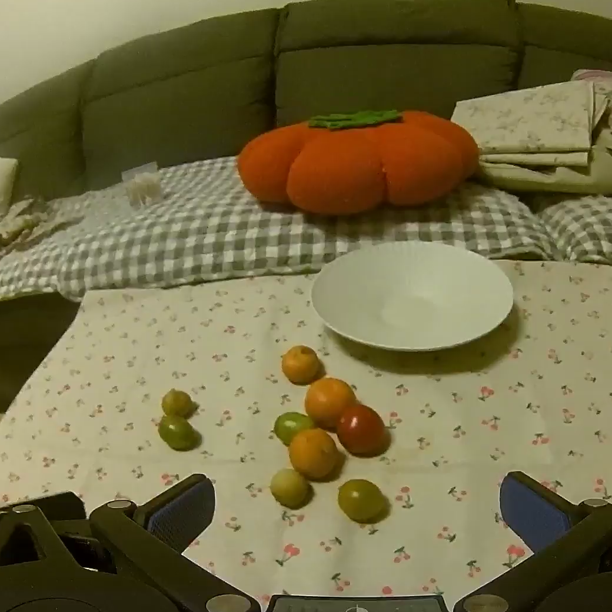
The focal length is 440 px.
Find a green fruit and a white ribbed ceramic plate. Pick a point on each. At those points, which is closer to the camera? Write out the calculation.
Green fruit: at (290, 422), depth ≈ 32.8 cm
White ribbed ceramic plate: at (402, 295), depth ≈ 49.1 cm
Compare the depths: 32.8 < 49.1
Closer: green fruit
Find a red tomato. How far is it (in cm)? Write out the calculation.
Position in the image: (362, 433)
Opposite edges: (342, 412), (382, 452)
Apparent size = √((382 - 342)² + (452 - 412)²) = 57 px
Real size ≈ 4.1 cm
Distance from the camera = focal length × real size / apparent size = 440 × 4.1 / 57 = 31.6 cm
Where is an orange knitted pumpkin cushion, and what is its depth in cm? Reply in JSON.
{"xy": [339, 162], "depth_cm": 51.3}
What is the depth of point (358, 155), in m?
0.517
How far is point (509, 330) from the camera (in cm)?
42.6
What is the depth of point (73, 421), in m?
0.366
